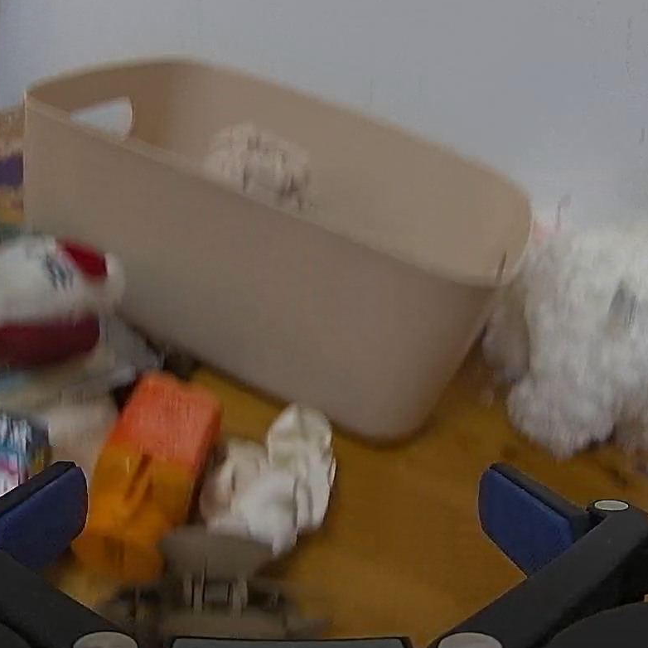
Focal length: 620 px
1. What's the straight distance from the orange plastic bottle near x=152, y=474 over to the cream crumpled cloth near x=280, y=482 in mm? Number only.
52
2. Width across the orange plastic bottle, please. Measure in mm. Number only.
41
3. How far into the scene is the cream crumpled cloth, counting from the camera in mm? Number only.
241
